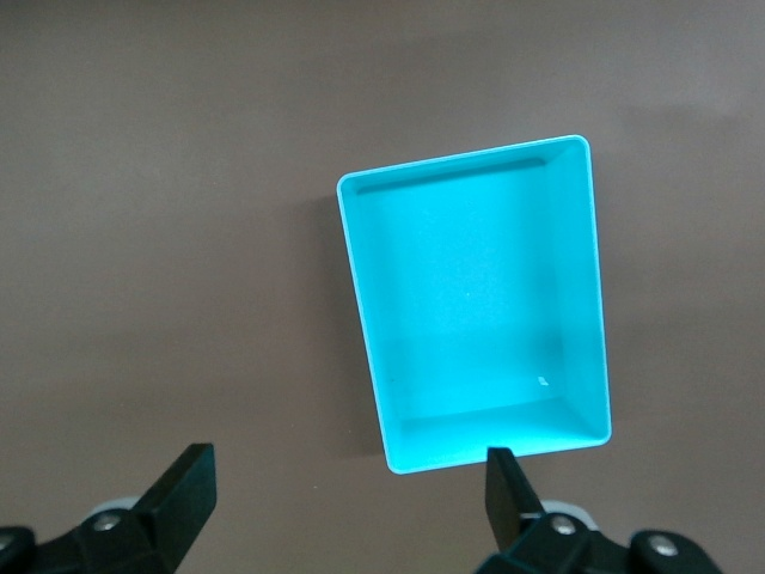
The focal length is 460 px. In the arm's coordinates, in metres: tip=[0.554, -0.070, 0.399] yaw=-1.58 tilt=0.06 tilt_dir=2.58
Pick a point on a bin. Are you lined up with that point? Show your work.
Bin: at (461, 159)
Spot straight below the gripper: (383, 282)
Gap right in the picture ≈ 0.080 m
Gap up in the picture ≈ 0.133 m
Picture right, in the arm's axes = (cos(yaw), sin(yaw)) = (cos(-1.58), sin(-1.58)) = (-0.009, -1.000)
Picture up, in the arm's axes = (-sin(yaw), cos(yaw)) = (1.000, -0.009)
Move = gap right · picture right + gap up · picture up = 0.080 · (-0.009, -1.000) + 0.133 · (1.000, -0.009) = (0.132, -0.081) m
Goal = tip + move = (0.554, -0.070) + (0.132, -0.081) = (0.686, -0.151) m
Length of the move = √(0.132² + (-0.081)²) = 0.155 m
Lined up (within 0.02 m)? 0.155 ≥ 0.02, so no
